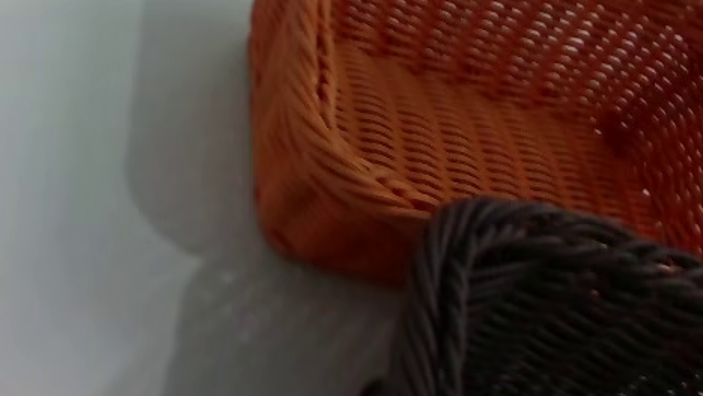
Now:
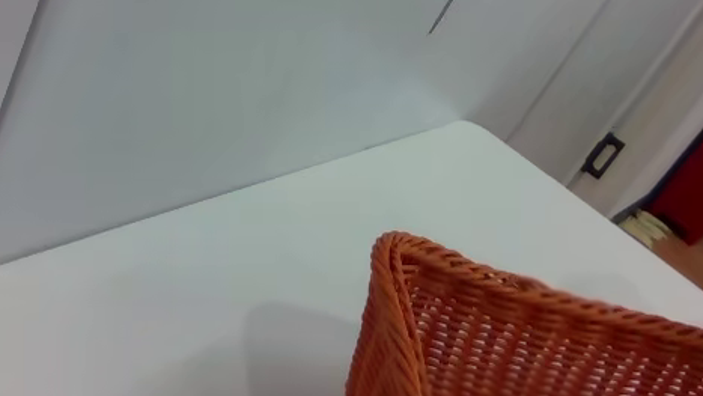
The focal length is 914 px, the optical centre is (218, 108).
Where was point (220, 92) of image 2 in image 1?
out of view
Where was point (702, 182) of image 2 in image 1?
out of view
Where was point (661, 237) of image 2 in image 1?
out of view
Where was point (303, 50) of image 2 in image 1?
out of view
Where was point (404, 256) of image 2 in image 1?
out of view
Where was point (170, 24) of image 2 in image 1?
out of view
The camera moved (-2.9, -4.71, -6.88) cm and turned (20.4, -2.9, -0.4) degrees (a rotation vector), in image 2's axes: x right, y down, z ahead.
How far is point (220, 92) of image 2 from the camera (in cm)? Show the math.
Match in image 1: out of view, so can't triangulate
Depth ≈ 56.1 cm
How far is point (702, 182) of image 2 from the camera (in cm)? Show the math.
Match in image 1: out of view, so can't triangulate
Depth ≈ 259.1 cm
